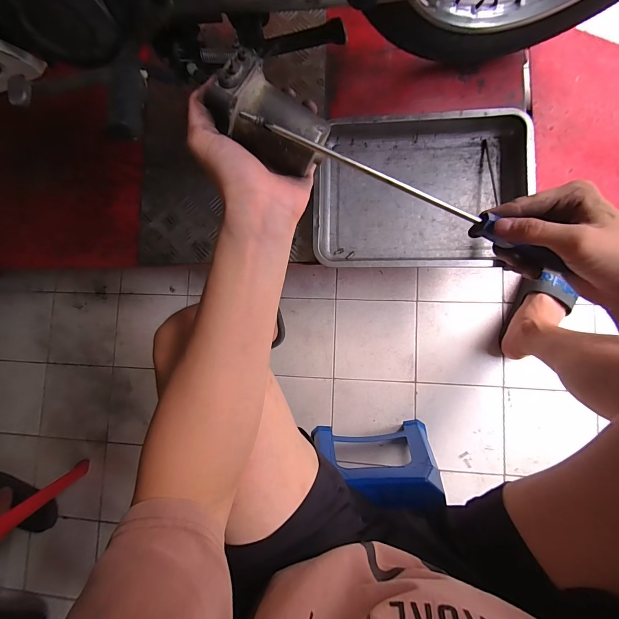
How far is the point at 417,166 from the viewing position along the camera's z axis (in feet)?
2.079

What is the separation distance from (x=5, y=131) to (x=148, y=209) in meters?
0.322

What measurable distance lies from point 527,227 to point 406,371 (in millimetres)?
582

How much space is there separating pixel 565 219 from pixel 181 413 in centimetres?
33.8

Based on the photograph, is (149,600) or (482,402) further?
(482,402)

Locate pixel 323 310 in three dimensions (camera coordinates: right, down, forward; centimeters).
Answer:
(3.5, 0.4, 81.3)

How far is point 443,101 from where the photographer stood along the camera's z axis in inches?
25.14

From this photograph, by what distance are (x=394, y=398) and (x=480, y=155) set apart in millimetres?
556

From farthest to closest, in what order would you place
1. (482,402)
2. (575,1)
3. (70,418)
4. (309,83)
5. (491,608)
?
1. (70,418)
2. (482,402)
3. (309,83)
4. (575,1)
5. (491,608)

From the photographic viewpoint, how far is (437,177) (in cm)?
62.6

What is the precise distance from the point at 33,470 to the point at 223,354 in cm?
96.1

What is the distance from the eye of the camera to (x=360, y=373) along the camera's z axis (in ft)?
2.586

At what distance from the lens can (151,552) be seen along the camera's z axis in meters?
0.201

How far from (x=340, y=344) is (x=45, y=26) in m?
0.717

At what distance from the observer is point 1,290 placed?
885 mm

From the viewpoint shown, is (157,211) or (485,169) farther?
(157,211)

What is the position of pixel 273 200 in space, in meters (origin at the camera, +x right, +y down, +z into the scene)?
(-0.027, -0.082, 0.237)

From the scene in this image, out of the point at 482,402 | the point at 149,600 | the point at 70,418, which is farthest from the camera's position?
the point at 70,418

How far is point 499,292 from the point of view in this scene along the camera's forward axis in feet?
2.509

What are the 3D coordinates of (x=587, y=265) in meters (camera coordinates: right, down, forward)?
(0.203, -0.032, 0.231)

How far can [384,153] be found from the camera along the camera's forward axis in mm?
643

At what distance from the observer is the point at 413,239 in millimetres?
621

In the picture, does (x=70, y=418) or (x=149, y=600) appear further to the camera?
(x=70, y=418)
